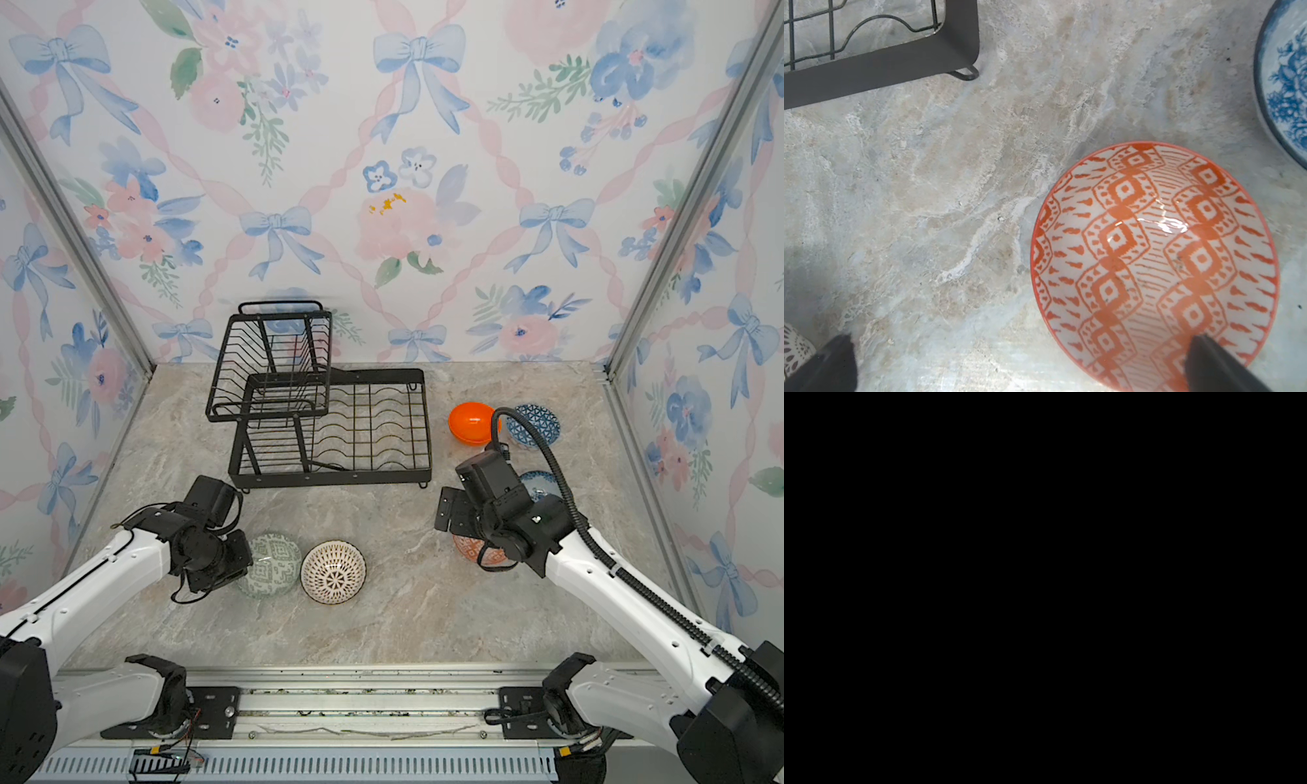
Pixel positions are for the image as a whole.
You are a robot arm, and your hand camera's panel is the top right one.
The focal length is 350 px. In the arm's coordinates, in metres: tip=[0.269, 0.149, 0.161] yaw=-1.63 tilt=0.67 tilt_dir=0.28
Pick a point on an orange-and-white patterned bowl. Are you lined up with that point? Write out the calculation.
Orange-and-white patterned bowl: pixel (1154, 270)
Where the gripper would land if lowered vertically: (1069, 278)
Offset right in the image: about 0.050 m
Offset up in the image: about 0.003 m
Image right, in the arm's axes = (cos(yaw), sin(yaw)) = (cos(-1.63), sin(-1.63)) = (-0.059, -0.998)
Image up, in the arm's axes = (-sin(yaw), cos(yaw)) = (0.998, -0.059)
Move = offset right * image right + offset up * image up = 0.050 * (-0.059, -0.998) + 0.003 * (0.998, -0.059) = (0.000, -0.050) m
New position = tip + move = (0.269, 0.149) + (0.000, -0.050) = (0.269, 0.099) m
Distance to move = sqrt(0.000^2 + (-0.050)^2) = 0.050 m
Lined up (within 0.02 m)? 0.050 >= 0.02, so no
